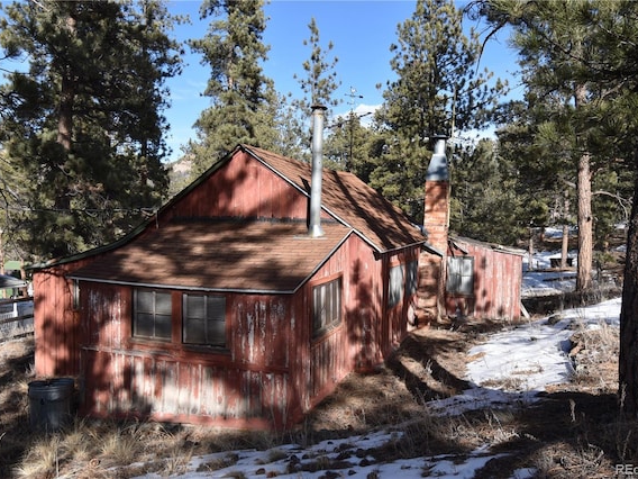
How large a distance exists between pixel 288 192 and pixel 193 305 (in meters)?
3.57

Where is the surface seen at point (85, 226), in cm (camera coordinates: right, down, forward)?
(-863, -48, 1774)

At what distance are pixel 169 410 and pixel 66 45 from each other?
12.7m

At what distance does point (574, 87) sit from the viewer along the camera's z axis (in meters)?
6.71

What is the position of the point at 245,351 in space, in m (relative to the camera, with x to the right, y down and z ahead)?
(-1.33, 2.02, 8.58)

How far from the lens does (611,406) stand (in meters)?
5.76

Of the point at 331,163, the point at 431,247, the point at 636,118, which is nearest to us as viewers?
the point at 636,118

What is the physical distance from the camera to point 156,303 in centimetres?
935

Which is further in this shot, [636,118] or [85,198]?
[85,198]

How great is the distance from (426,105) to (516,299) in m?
12.2

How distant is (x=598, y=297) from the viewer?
16293 mm

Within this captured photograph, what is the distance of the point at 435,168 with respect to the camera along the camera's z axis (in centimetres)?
1562

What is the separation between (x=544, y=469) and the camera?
398 centimetres

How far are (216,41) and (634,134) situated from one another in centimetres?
2798

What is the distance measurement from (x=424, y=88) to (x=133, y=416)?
68.8 ft

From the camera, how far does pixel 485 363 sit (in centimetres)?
1039

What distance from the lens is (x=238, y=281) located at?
8494 millimetres

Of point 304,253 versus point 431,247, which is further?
point 431,247

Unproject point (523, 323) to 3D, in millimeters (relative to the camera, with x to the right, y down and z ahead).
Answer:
(6710, 2738, 15350)

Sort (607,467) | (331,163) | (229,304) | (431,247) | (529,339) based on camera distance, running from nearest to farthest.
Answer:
1. (607,467)
2. (229,304)
3. (529,339)
4. (431,247)
5. (331,163)

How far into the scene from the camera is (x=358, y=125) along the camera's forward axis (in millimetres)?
32947

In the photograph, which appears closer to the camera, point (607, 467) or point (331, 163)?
point (607, 467)

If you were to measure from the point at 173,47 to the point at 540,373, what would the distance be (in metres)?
20.3
